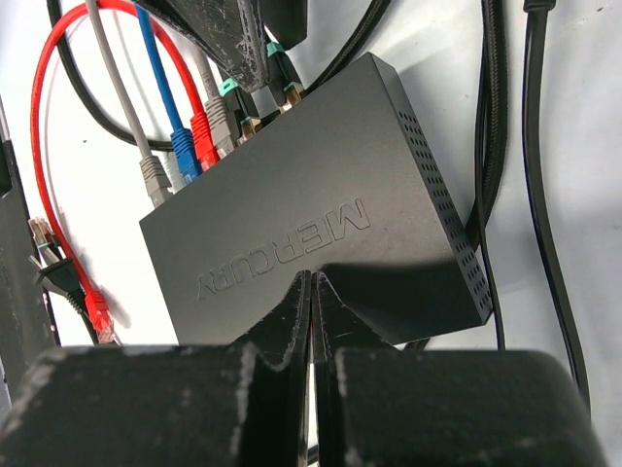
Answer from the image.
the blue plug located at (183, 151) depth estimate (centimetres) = 20.4
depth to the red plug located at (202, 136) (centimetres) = 19.4
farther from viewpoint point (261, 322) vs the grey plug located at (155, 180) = grey plug located at (155, 180)
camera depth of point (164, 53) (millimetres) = 232
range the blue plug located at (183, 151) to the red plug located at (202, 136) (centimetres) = 1.8
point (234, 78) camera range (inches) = 6.1
